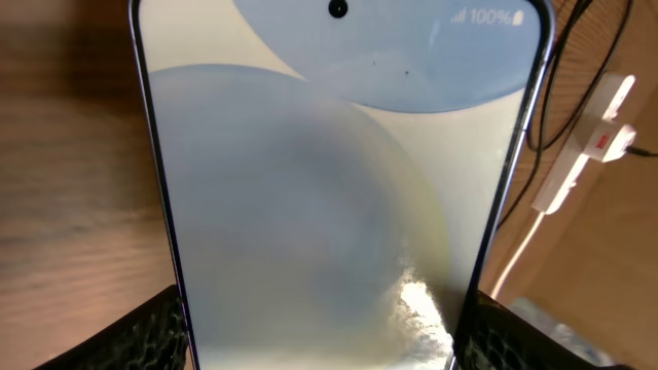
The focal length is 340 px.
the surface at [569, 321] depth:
85 cm
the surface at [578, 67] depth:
36 cm
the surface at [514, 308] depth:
95 cm
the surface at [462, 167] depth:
7 cm
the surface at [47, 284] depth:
13 cm
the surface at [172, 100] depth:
7 cm
